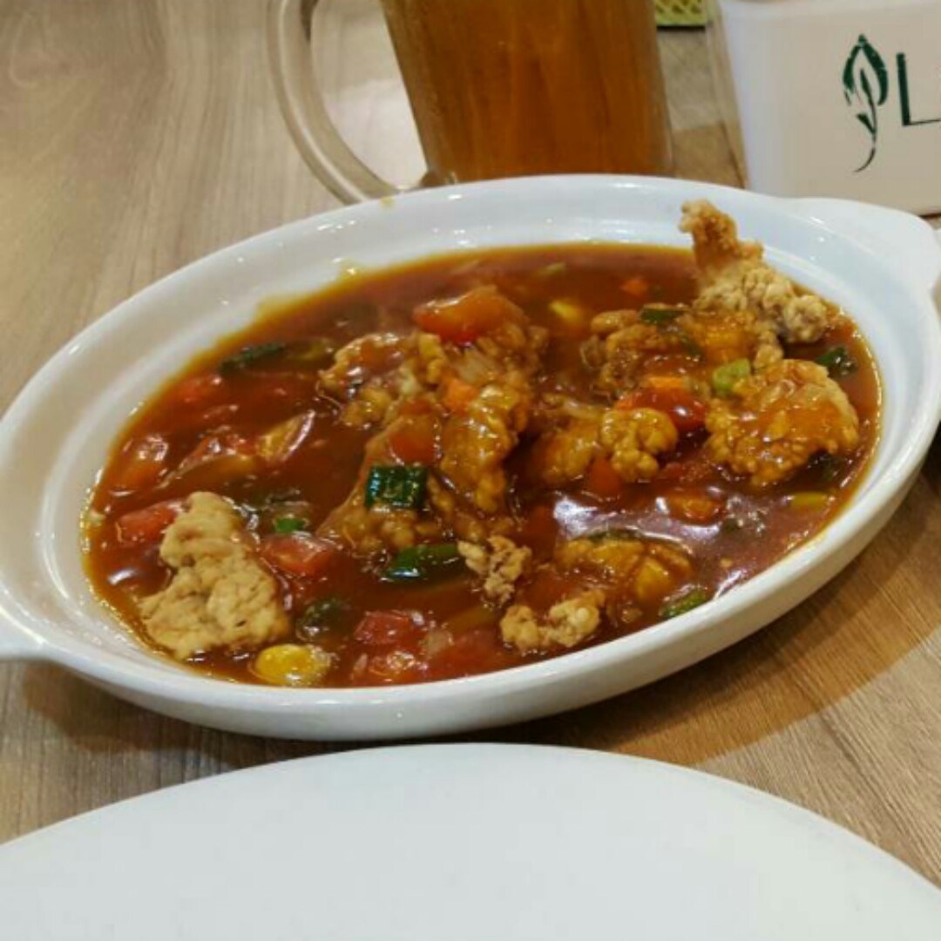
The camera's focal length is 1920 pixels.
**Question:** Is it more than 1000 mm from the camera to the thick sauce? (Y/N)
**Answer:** N

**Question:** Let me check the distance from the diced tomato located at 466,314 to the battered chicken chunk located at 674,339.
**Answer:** 57 mm

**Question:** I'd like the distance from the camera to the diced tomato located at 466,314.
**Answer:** 487 mm

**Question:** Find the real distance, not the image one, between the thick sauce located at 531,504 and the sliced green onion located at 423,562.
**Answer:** 29 mm

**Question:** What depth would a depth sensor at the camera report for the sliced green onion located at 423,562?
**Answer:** 423 mm

